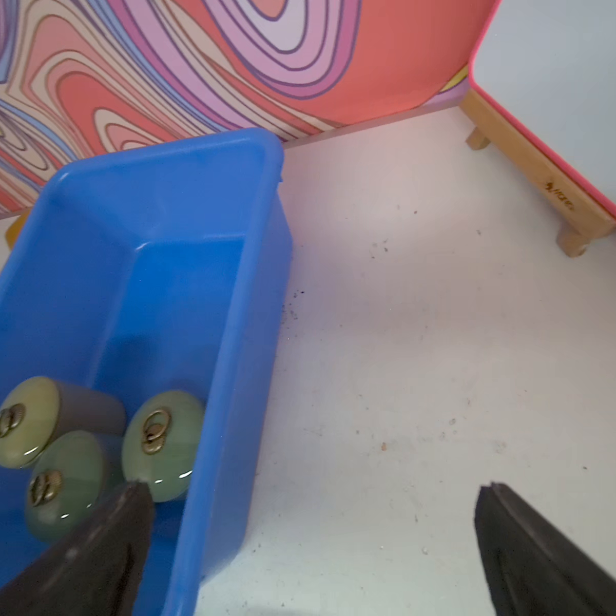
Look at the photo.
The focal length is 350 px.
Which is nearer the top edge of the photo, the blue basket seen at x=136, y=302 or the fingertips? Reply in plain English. The blue basket seen at x=136, y=302 is closer to the top edge than the fingertips.
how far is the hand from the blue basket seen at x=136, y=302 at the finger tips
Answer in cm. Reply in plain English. The Euclidean distance from the gripper fingertips to the blue basket is 44.9 cm.
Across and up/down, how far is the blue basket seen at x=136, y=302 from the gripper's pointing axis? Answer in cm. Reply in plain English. In the gripper's own frame, pointing the fingers straight at the blue basket seen at x=136, y=302 calls for a shift of 25.2 cm left and 11.4 cm down.
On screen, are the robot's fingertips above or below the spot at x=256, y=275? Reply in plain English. In the photo, the robot's fingertips are below the spot at x=256, y=275.
